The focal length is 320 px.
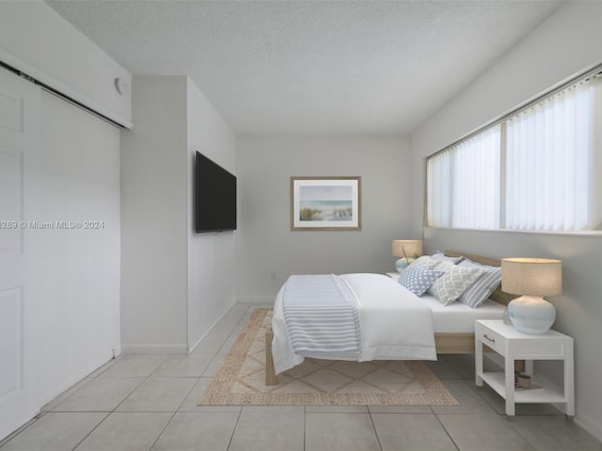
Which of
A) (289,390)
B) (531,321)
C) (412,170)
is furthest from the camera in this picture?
(412,170)

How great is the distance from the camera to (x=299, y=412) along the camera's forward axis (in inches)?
87.4

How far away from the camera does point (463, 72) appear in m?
3.13

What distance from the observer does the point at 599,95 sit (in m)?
2.01

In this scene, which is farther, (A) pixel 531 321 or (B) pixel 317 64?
(B) pixel 317 64

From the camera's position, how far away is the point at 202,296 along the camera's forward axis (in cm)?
377

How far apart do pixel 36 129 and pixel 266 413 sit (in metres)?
2.46

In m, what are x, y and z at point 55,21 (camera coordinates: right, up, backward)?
(-1.76, 1.47, -2.37)

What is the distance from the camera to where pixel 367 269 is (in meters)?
5.37

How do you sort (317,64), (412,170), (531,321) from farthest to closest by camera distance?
(412,170) → (317,64) → (531,321)

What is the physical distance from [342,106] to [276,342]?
2942mm

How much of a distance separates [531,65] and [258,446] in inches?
130

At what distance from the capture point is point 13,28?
2.04m

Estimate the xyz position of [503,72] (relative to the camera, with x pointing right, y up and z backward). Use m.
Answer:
(1.79, 1.35, -2.82)

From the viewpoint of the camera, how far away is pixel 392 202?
538 cm

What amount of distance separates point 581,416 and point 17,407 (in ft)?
11.6

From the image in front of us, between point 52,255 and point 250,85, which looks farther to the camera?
point 250,85

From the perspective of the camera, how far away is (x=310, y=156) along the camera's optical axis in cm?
537

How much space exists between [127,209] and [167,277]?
2.62 feet

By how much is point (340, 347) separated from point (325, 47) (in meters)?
2.44

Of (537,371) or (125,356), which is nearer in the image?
(537,371)

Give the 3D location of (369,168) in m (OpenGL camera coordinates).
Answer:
(1.15, 0.95, -5.38)

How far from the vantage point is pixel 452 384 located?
2.58 meters
